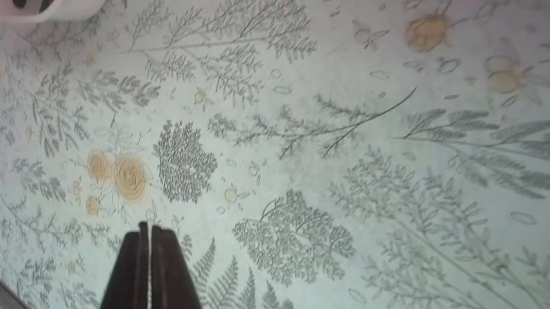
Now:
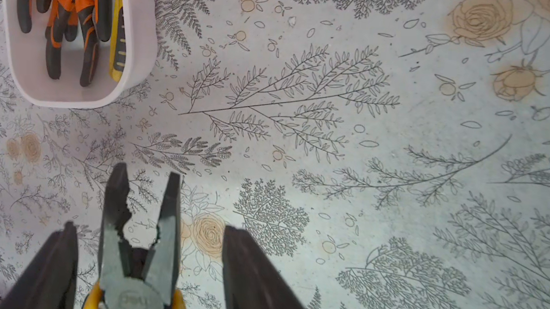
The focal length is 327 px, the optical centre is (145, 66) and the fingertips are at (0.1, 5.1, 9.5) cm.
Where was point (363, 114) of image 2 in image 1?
[282, 59]
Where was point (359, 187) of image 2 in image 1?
[266, 134]
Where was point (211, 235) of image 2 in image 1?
[128, 176]
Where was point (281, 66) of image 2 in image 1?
[216, 7]
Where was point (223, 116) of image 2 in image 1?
[158, 56]
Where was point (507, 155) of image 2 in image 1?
[409, 109]
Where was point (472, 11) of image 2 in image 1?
out of view
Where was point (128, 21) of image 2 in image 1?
out of view
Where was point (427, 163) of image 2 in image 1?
[333, 114]
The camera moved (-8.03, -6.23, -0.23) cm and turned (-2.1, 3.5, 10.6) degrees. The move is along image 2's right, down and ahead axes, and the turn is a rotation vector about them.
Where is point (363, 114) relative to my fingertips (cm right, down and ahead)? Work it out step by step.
Same point in image 1: (282, 59)
Lens distortion: small
Without the rotation = (282, 59) rotated by (2.1, -3.5, -10.6) degrees = (255, 25)
Parallax in x = 255 − 363 = -108 px
Pixels from centre = 255 − 145 = 110 px
Depth = (focal length × move right − pixels from centre × move ahead) ÷ parallax = (327 × (-8.03) − 110 × (-0.23)) ÷ (-108) = (-2625.81 − (-25.3)) ÷ (-108) = -2600.51 ÷ (-108) = 24.1 cm
Right of the camera ≈ 16.2 cm
Down from the camera ≈ 3.3 cm
Offset = (right, down, depth) − fingertips = (16.2, 3.3, 24.1) − (0.1, 5.1, 9.5) = (16.1, -1.8, 14.6) cm
Between the fingers? no
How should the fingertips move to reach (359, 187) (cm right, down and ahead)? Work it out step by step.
Same point in image 1: (266, 134)
Lens distortion: small
Without the rotation = (266, 134) rotated by (2.1, -3.5, -10.6) degrees = (252, 99)
Parallax in x = 252 − 359 = -107 px
Pixels from centre = 252 − 145 = 107 px
Depth = (focal length × move right − pixels from centre × move ahead) ÷ parallax = (327 × (-8.03) − 107 × (-0.23)) ÷ (-107) = (-2625.81 − (-24.61)) ÷ (-107) = -2601.2 ÷ (-107) = 24.3 cm
Right of the camera ≈ 15.9 cm
Down from the camera ≈ 8.5 cm
Offset = (right, down, depth) − fingertips = (15.9, 8.5, 24.3) − (0.1, 5.1, 9.5) = (15.8, 3.4, 14.8) cm
Between the fingers? no
